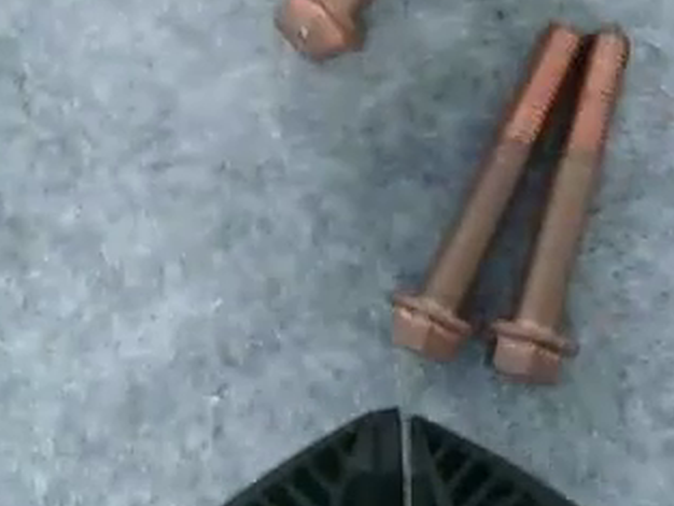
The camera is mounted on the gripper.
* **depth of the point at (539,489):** 10.9 cm
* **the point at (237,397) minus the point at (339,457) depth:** 8.7 cm
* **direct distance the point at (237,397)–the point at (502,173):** 7.3 cm
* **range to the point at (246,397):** 20.8 cm
